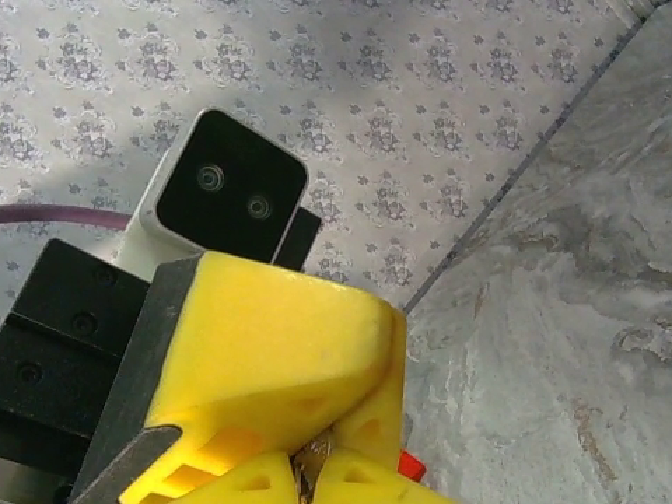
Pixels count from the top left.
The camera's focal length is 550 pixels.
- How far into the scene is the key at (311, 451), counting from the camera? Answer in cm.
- 8.9 centimetres.
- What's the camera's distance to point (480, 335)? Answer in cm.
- 53.3 centimetres.
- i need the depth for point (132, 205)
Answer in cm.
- 63.6 centimetres.
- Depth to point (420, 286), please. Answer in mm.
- 735 millimetres.
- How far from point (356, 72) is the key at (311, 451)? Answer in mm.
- 651 millimetres.
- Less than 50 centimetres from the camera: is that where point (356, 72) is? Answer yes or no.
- No.
